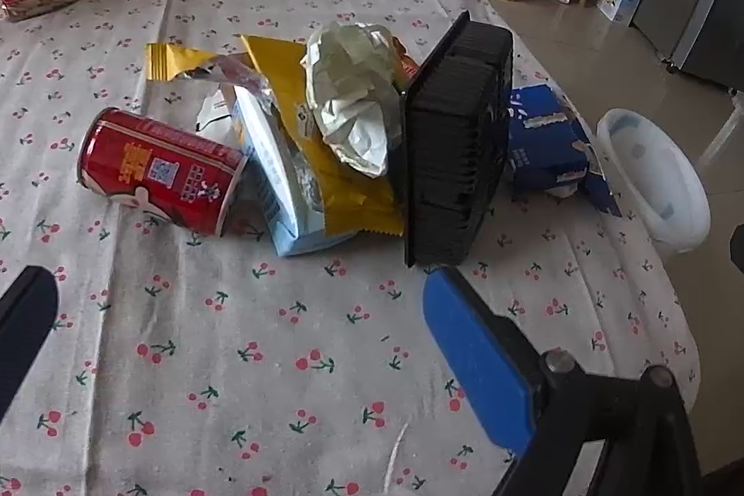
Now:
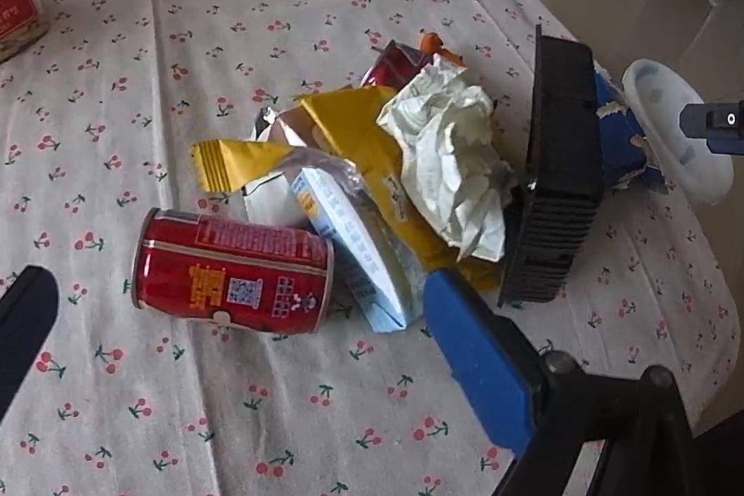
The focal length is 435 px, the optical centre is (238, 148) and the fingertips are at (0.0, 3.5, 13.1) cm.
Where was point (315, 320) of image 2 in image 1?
[218, 213]
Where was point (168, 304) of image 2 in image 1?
[102, 178]
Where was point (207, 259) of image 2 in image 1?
[140, 140]
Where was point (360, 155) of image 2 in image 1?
[279, 82]
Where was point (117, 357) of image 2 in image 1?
[54, 230]
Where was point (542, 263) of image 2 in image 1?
[439, 205]
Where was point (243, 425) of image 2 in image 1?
[138, 307]
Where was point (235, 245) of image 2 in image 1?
[166, 136]
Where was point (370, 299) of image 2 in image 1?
[276, 218]
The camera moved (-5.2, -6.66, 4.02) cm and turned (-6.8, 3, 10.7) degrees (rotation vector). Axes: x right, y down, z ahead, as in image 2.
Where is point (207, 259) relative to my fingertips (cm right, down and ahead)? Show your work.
Match in image 1: (140, 140)
Lens distortion: small
Corrected for the turn = (140, 140) rotated by (6.8, -3, -10.7) degrees = (110, 109)
Disparity in y = 109 − 259 = -150 px
Pixels from centre = 109 − 148 = -39 px
Depth = (focal length × move down − pixels from centre × move ahead) / disparity = (435 × (-6.66) − (-39) × 4.02) / (-150) = (-2897.1 − (-156.78)) / (-150) = -2740.32 / (-150) = 18.3 cm
Right of the camera = (x − centre x) × depth / focal length = (207 − 238) × 18.3 / 435 = -1.3 cm
Down from the camera = (y − centre y) × depth / focal length = (259 − 148) × 18.3 / 435 = 4.7 cm
Offset = (right, down, depth) − fingertips = (-1.3, 4.7, 18.3) − (0.0, 3.5, 13.1) = (-1.3, 1.2, 5.2) cm
Between the fingers? no
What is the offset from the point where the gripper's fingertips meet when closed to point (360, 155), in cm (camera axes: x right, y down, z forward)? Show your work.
Match in image 1: (279, 82)
Lens distortion: small
Corrected for the turn = (279, 82) rotated by (6.8, -3, -10.7) degrees = (239, 24)
Disparity in y = 24 − 155 = -131 px
Pixels from centre = 24 − 148 = -124 px
Depth = (focal length × move down − pixels from centre × move ahead) / disparity = (435 × (-6.66) − (-124) × 4.02) / (-131) = (-2897.1 − (-498.48)) / (-131) = -2398.62 / (-131) = 18.3 cm
Right of the camera ≈ 5.3 cm
Down from the camera ≈ 0.3 cm
Offset = (right, down, depth) − fingertips = (5.3, 0.3, 18.3) − (0.0, 3.5, 13.1) = (5.3, -3.2, 5.2) cm
Between the fingers? no
